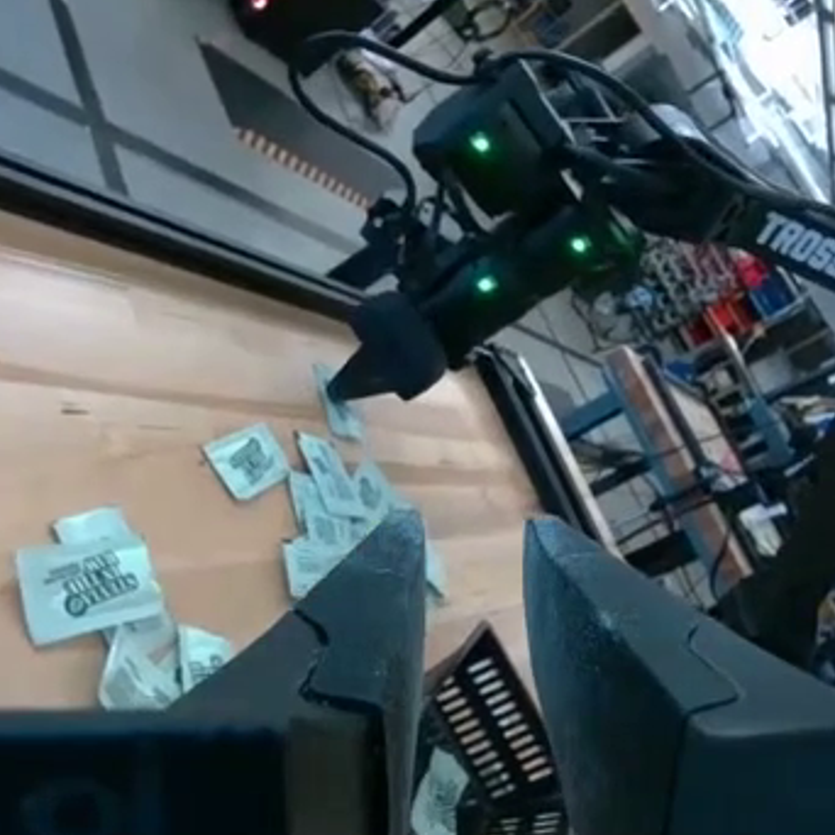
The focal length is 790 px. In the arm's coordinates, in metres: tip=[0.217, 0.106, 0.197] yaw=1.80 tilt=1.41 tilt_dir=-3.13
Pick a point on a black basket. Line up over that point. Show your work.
Black basket: at (484, 728)
Spot straight below the gripper: left of the image
Offset right in the image ~ 0.263 m
Offset up in the image ~ 0.177 m
Image right, in the arm's axes = (cos(yaw), sin(yaw)) = (cos(1.80), sin(1.80)) = (-0.227, 0.974)
Image up, in the arm's axes = (-sin(yaw), cos(yaw)) = (-0.974, -0.227)
Move = offset right * image right + offset up * image up = 0.263 * (-0.227, 0.974) + 0.177 * (-0.974, -0.227) = (-0.232, 0.216) m
Target = tip + move = (0.217, 0.106) + (-0.232, 0.216) = (-0.015, 0.322) m
Length of the move = sqrt((-0.232)**2 + 0.216**2) = 0.317 m
Lined up already (within 0.02 m)? 0.317 >= 0.02, so no
